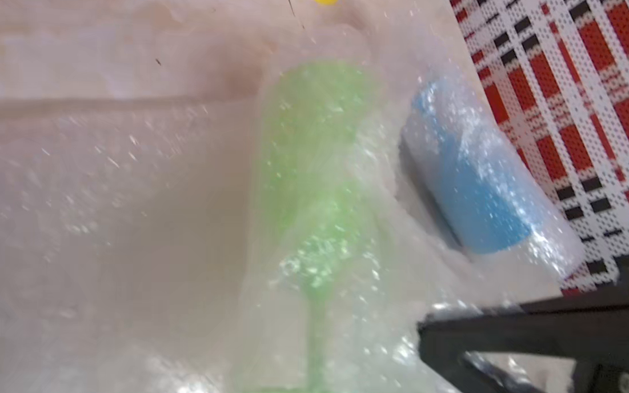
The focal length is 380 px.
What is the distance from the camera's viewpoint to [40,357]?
181 mm

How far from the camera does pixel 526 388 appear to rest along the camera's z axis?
0.529 feet

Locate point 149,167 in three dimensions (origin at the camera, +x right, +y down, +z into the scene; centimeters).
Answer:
(-11.5, -1.9, 25.6)

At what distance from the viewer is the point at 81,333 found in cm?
19.6

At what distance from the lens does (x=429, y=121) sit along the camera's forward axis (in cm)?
40.4

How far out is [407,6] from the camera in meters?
0.58

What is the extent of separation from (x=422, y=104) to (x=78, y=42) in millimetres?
304

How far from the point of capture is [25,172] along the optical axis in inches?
8.15

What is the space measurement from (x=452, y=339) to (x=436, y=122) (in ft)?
0.91

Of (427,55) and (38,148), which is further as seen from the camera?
(427,55)

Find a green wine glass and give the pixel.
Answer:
(312, 175)

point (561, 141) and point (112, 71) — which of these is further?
point (561, 141)

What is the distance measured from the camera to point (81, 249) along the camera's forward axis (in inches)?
8.34

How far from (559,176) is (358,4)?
39.7 centimetres

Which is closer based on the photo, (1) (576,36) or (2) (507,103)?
(1) (576,36)

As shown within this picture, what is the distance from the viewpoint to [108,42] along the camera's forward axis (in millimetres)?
270

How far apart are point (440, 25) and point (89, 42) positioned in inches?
20.37

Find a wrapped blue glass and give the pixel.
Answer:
(477, 189)

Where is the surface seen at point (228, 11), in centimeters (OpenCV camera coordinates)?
(-8.0, -15.9, 35.7)
